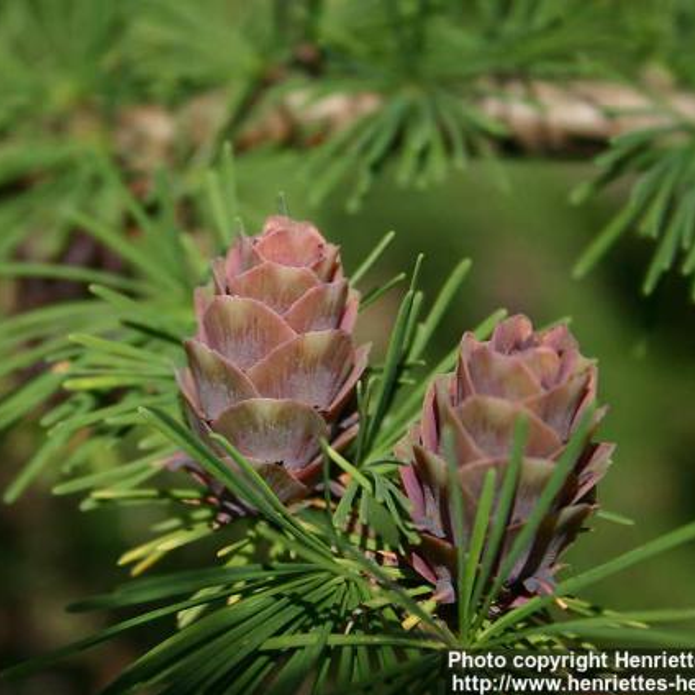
From the image, the width of the young larch cone near [487, 445] is estimated at 17 mm.
Seen from the camera, the young larch cone near [487, 445] lies at a depth of 130 mm.
The object referred to as the young larch cone near [487, 445] is roughly 25 mm long.
